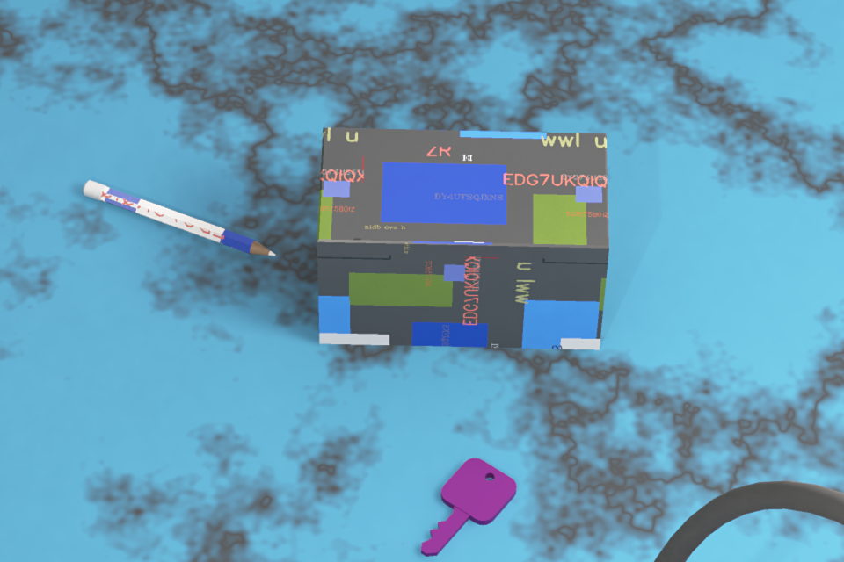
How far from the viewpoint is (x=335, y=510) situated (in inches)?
47.45

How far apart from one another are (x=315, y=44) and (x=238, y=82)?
0.04 m

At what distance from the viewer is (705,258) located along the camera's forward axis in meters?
1.29

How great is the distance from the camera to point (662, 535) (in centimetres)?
120.0

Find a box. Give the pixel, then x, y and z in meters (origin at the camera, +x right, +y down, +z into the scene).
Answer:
(462, 238), at (0.017, -0.017, 1.203)

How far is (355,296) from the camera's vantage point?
1.23m

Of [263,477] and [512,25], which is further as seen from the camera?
[512,25]

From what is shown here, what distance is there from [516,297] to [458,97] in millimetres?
150

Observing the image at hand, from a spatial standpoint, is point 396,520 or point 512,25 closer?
point 396,520

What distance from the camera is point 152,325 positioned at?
4.143 ft

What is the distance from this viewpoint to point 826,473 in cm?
121.9

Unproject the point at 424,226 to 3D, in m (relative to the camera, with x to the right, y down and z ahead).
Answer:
(0.001, -0.023, 1.206)

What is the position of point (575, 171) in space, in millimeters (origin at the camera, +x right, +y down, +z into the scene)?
(64, -46, 1225)

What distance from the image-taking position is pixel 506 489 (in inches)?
47.58

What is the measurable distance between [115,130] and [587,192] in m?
0.24

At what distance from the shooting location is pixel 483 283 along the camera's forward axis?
1221 mm

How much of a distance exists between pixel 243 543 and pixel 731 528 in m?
0.20
